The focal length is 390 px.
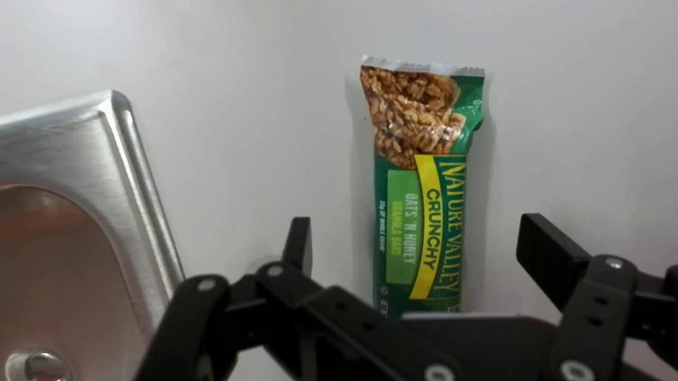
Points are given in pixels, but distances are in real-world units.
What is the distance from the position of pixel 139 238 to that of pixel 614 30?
0.247 m

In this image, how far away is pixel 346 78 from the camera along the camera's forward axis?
0.183 metres

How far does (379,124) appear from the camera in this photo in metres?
0.171

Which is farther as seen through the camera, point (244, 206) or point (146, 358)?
point (244, 206)

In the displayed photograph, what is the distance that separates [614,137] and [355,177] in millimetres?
123

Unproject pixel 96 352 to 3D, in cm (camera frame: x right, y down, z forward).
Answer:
(-13.9, 9.1, 22.0)

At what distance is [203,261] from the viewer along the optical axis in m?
0.208

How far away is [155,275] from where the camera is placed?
0.675 feet

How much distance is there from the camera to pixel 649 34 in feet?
0.563

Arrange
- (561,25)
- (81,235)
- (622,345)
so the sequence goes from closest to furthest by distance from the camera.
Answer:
(622,345) → (561,25) → (81,235)

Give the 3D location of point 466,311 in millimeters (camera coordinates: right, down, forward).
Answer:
(65, 63, 205)

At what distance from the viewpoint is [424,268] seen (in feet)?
0.584

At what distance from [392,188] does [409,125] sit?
0.094 feet

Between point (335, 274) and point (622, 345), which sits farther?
point (335, 274)

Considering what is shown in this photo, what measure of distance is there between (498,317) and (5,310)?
258mm

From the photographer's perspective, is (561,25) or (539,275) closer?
(539,275)

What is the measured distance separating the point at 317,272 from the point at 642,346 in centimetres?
16.8

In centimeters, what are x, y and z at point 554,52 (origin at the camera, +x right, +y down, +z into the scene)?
(9.5, -6.3, 17.5)

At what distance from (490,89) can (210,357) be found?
6.28 inches

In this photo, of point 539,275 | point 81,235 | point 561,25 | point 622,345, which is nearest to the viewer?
point 622,345

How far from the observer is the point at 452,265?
7.01 inches

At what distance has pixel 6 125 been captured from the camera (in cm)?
19.4

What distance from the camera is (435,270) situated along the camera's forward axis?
178 mm
